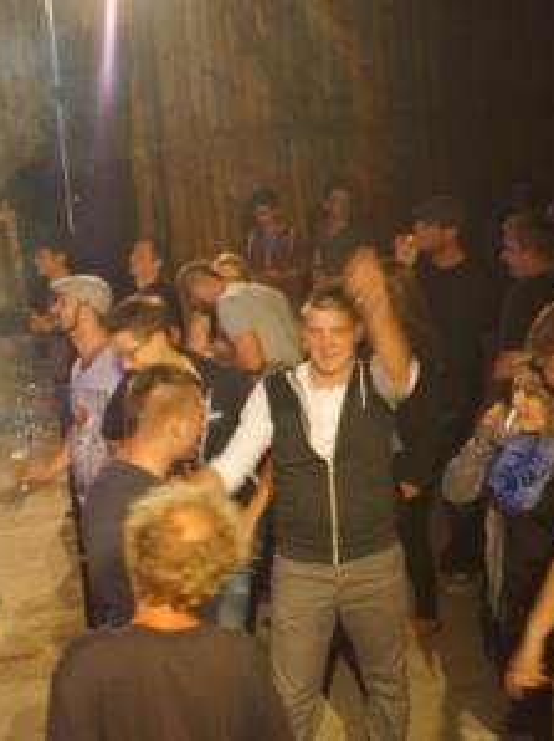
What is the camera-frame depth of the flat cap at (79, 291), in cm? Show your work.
Opposite edges: (49, 282), (110, 310)
Real size parallel to the image plane ≈ 24.6 cm
Apparent size = √((110 - 49)² + (310 - 282)²) = 67 px
Focal length ≈ 1300 px
Distance from the camera = focal length · real size / apparent size = 1300 · 24.6 / 67 = 477.3 cm
